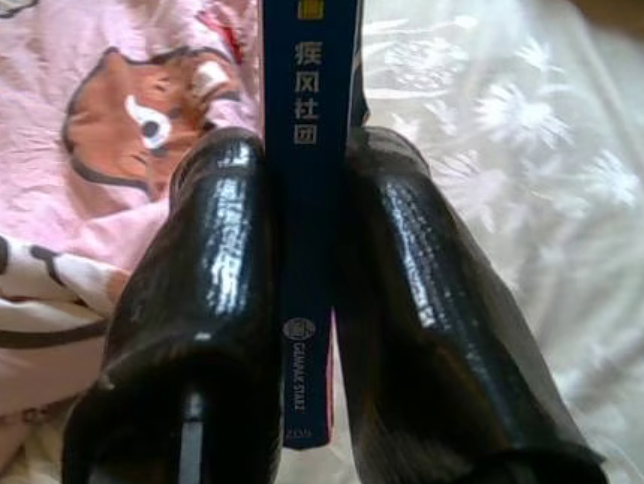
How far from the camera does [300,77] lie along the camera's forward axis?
0.225 feet

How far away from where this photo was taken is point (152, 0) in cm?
62.2

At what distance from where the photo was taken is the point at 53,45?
0.588 m

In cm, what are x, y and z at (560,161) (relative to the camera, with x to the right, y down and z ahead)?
(20.7, -7.1, 53.4)

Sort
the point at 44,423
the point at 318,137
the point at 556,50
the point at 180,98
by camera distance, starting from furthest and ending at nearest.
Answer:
the point at 556,50, the point at 180,98, the point at 44,423, the point at 318,137

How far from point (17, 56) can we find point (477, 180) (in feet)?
1.509

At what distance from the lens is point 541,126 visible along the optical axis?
0.561 m

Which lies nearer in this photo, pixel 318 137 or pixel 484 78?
pixel 318 137

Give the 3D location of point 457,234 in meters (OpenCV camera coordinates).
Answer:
(0.015, -0.001, 0.068)

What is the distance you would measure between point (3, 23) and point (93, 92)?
0.556 ft

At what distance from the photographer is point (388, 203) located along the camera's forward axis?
0.070 meters

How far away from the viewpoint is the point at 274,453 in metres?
0.081

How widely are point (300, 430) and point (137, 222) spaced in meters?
0.318

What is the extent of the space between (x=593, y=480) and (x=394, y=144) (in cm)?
4.7

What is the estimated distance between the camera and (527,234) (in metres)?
0.482

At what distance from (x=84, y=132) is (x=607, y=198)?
1.465 ft

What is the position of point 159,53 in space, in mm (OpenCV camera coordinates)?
(-160, -185, 574)

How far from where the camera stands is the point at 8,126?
517 millimetres

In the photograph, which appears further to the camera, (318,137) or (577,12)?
(577,12)

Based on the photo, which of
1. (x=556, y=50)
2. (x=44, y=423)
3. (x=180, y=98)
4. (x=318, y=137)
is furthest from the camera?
(x=556, y=50)

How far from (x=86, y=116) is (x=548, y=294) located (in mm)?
412

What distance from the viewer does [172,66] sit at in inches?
21.95
